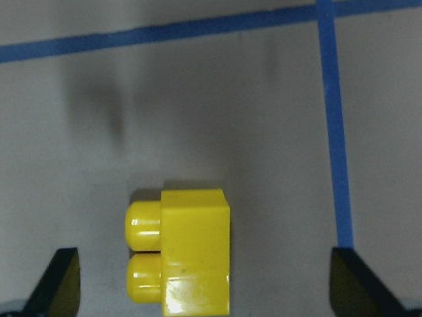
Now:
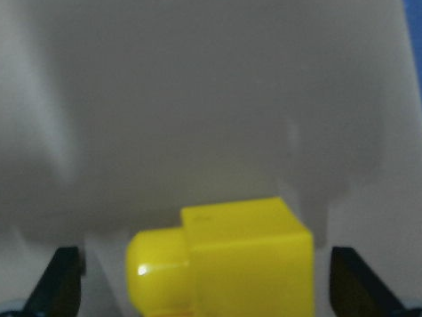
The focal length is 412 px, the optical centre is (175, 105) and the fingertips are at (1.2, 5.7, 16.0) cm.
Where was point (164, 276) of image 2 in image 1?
[145, 227]
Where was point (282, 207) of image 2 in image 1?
[220, 193]
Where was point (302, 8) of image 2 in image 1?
[264, 88]
